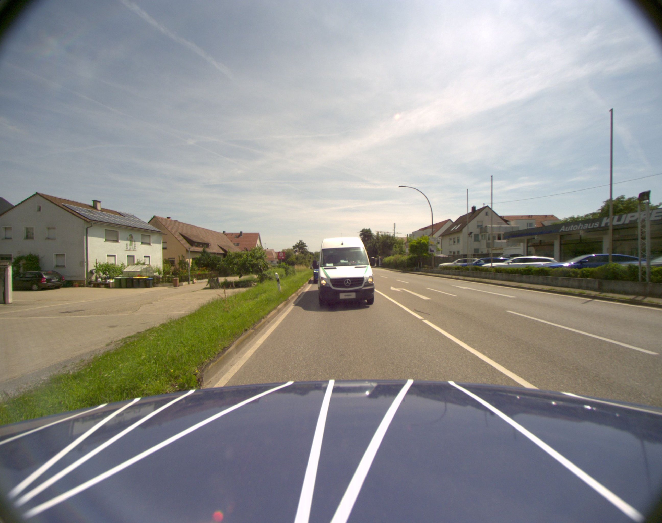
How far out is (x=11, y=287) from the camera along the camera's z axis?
13.4 meters

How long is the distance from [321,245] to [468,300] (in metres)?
6.11

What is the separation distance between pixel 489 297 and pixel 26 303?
2693 centimetres

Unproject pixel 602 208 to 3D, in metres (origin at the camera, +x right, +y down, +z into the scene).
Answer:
(44.28, -9.14, 38.09)

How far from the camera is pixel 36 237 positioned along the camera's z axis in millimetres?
23054

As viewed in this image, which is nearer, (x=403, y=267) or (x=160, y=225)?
(x=403, y=267)

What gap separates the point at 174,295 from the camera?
57.9ft

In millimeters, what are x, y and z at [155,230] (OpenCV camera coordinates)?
(-24521, -4575, 32209)

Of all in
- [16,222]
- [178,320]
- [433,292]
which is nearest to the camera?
[178,320]

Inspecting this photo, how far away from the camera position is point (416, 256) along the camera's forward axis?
30.5 m

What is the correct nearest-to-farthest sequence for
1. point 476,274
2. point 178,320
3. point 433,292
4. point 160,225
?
1. point 178,320
2. point 433,292
3. point 476,274
4. point 160,225

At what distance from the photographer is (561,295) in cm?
911

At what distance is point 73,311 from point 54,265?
1794 cm

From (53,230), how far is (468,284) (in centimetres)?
3783

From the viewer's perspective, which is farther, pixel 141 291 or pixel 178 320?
pixel 141 291

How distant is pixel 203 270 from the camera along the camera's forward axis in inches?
1345

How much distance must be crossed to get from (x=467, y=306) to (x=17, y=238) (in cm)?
3920

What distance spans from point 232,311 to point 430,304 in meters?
7.15

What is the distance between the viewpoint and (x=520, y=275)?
13129 millimetres

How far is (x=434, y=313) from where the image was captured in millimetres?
7105

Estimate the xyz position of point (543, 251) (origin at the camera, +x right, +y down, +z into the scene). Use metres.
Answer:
(24.63, -1.44, 27.08)

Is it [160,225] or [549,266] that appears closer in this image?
[549,266]

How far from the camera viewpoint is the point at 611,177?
923cm
